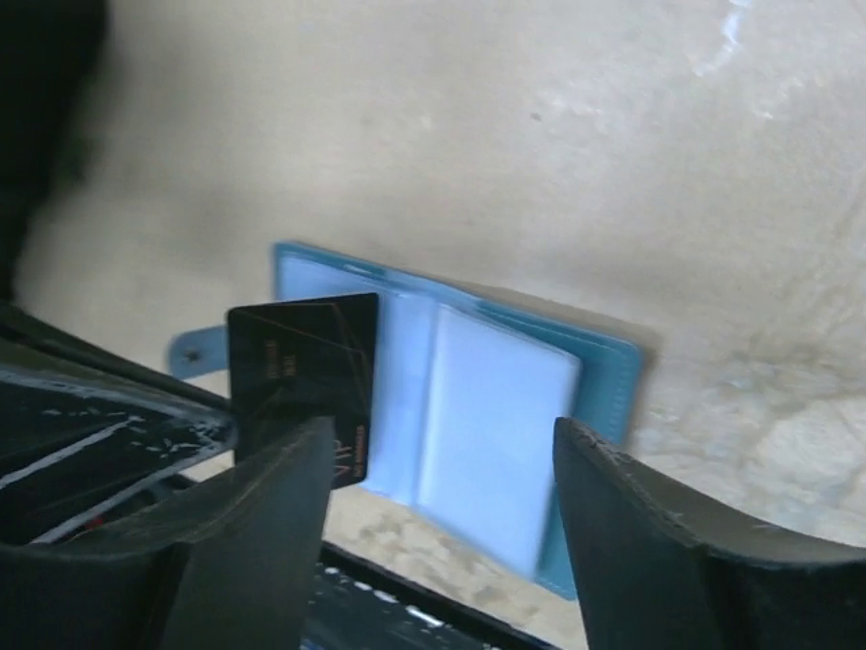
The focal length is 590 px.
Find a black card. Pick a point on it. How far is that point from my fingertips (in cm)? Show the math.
Where the fingertips would meet: pixel (441, 437), depth ≈ 14.8 cm
Black card: pixel (301, 344), depth ≈ 20.4 cm
Ahead = object depth - fingertip depth = 20.4 - 14.8 = 5.6 cm
Right of the fingertips ≈ -5.0 cm
Down from the fingertips ≈ -2.2 cm
Total distance = √(ahead² + right² + down²) = √(5.6² + (-5.0)² + (-2.2)²) = 7.8 cm
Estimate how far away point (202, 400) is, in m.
0.192
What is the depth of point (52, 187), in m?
0.347
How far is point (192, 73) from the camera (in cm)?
25.9
